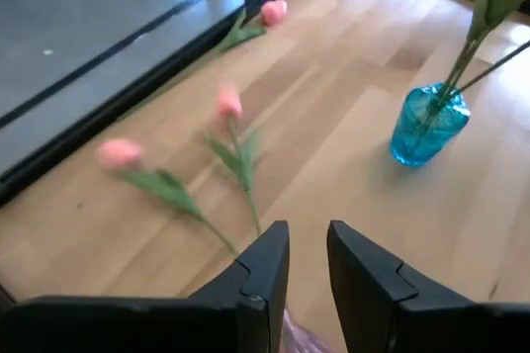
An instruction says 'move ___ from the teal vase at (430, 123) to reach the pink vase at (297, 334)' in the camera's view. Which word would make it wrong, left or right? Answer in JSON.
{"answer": "right"}
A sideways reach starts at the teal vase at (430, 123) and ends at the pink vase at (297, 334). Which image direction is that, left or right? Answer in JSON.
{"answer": "left"}
